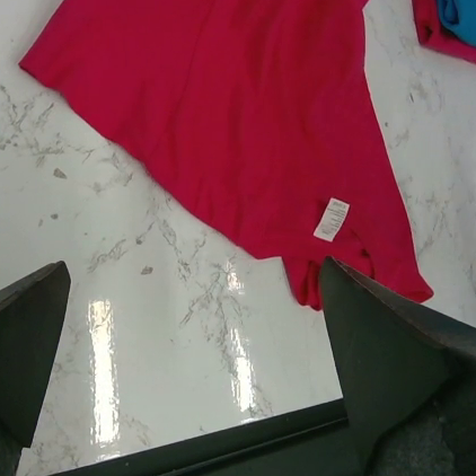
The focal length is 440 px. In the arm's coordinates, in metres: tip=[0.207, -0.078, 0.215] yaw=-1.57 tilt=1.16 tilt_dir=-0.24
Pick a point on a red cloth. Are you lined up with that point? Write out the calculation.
Red cloth: pixel (209, 55)
Spot straight below the gripper: (58, 295)
Offset right in the picture ≈ 0.127 m
Offset up in the picture ≈ 0.230 m
Picture right, in the arm's axes = (cos(yaw), sin(yaw)) = (cos(-1.57), sin(-1.57)) = (0.001, -1.000)
Picture up, in the arm's axes = (-sin(yaw), cos(yaw)) = (1.000, 0.001)
Move = offset right × picture right + offset up × picture up = 0.127 × (0.001, -1.000) + 0.230 × (1.000, 0.001) = (0.230, -0.127) m
New position = tip + move = (0.207, -0.078) + (0.230, -0.127) = (0.437, -0.205) m
Length of the move = √(0.230² + (-0.127)²) = 0.263 m
Lined up (within 0.02 m)? 0.263 ≥ 0.02, so no
